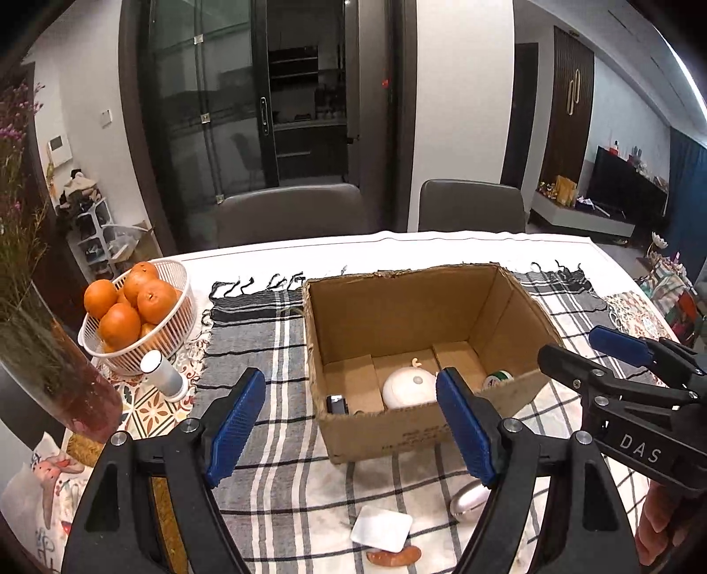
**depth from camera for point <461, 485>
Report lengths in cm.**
23.9 centimeters

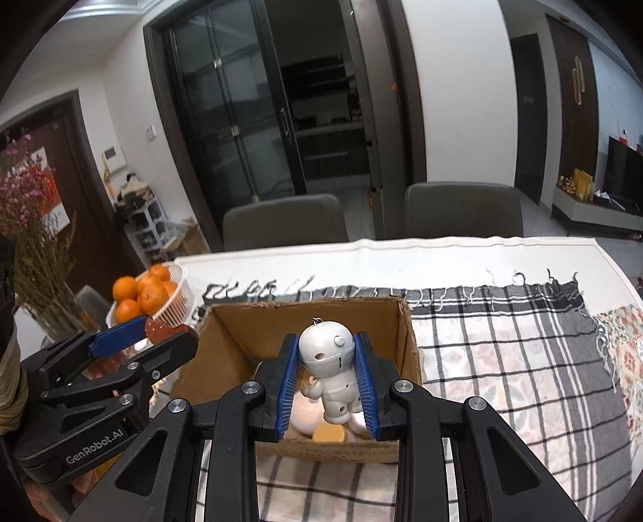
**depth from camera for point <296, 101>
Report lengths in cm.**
286.4 centimeters

